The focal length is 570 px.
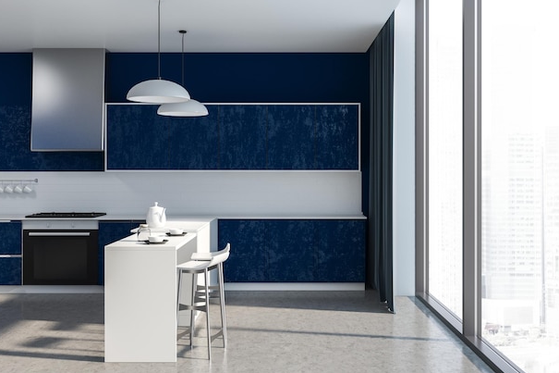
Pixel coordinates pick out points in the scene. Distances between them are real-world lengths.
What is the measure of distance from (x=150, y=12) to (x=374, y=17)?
2299mm

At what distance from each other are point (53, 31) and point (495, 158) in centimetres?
492

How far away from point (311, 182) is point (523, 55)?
3988 millimetres

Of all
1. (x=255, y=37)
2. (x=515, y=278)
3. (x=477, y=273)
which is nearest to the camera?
(x=515, y=278)

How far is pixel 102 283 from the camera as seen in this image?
6814mm

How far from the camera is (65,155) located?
742 centimetres

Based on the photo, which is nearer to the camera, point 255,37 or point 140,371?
point 140,371

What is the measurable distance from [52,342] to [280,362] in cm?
203

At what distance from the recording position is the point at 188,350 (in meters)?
4.62

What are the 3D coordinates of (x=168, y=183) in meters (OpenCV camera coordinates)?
(-1.47, -0.04, 7.50)

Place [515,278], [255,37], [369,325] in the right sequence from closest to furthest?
1. [515,278]
2. [369,325]
3. [255,37]

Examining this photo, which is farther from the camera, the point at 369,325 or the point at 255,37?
the point at 255,37

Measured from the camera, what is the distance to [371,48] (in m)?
7.13

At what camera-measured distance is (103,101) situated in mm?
7060

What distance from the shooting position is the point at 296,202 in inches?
296

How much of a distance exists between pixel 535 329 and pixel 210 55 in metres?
5.37

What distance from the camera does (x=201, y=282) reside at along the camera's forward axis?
590 cm

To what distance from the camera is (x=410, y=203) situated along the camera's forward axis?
662 centimetres

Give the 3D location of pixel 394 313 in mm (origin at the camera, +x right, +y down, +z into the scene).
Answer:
(1186, 1310, 5872)

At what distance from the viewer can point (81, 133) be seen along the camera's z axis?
23.1 ft

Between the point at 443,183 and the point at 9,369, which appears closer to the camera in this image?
the point at 9,369

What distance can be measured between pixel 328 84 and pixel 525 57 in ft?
12.7

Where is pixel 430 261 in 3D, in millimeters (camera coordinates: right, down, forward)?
(1695, 842, 6386)
